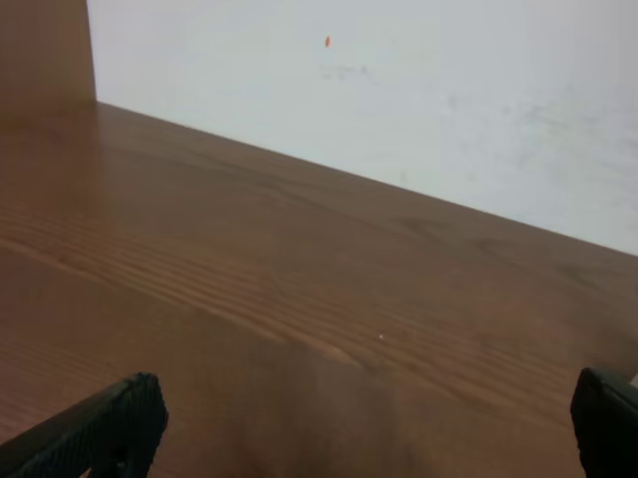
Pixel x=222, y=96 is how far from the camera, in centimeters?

63.4 cm.

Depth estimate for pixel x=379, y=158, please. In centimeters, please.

60.4 cm.

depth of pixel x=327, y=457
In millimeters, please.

259 mm.

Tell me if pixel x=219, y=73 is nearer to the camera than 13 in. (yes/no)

No.

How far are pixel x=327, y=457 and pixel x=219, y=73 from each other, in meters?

0.530 m.

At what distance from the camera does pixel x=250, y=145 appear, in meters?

0.657 m.

